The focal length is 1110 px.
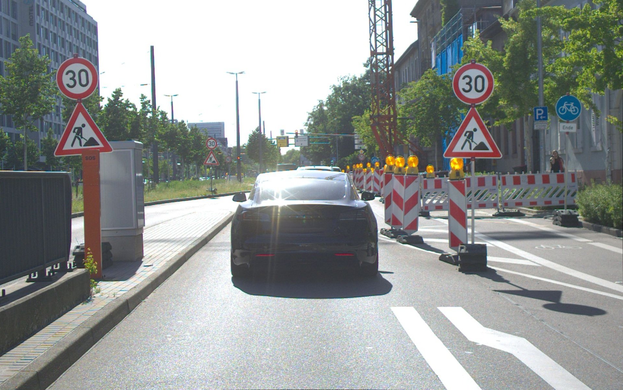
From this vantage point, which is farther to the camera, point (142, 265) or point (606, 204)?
point (606, 204)

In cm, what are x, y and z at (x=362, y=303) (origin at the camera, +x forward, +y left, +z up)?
(1244, -60, -124)

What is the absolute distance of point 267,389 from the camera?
7790mm

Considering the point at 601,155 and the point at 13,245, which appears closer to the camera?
the point at 13,245

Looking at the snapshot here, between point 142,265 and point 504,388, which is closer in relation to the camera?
point 504,388

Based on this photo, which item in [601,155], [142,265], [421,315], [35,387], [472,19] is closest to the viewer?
[35,387]

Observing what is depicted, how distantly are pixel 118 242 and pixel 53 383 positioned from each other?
860 centimetres

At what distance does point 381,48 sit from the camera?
2492 inches

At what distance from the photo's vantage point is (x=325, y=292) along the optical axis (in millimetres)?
13363

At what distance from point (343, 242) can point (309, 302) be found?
1443 mm

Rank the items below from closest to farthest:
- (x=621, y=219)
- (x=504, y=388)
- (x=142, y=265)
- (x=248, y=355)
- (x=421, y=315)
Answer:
(x=504, y=388) < (x=248, y=355) < (x=421, y=315) < (x=142, y=265) < (x=621, y=219)

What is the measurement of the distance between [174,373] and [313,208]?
5.68 m

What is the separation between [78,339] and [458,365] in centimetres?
303

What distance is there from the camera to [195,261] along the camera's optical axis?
57.2 feet

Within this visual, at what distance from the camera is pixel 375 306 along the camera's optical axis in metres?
12.1

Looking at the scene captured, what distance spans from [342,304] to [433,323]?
5.82 ft

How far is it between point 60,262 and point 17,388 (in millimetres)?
3804

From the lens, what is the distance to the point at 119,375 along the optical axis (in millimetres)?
8177

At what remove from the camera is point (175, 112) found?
78572 millimetres

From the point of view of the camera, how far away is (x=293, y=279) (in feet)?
48.7

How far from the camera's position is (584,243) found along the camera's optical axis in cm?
2027

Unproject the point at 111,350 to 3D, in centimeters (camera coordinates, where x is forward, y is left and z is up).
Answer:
(930, 166, -132)

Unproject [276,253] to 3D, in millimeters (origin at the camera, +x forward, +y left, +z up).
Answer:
(13906, 413, -772)
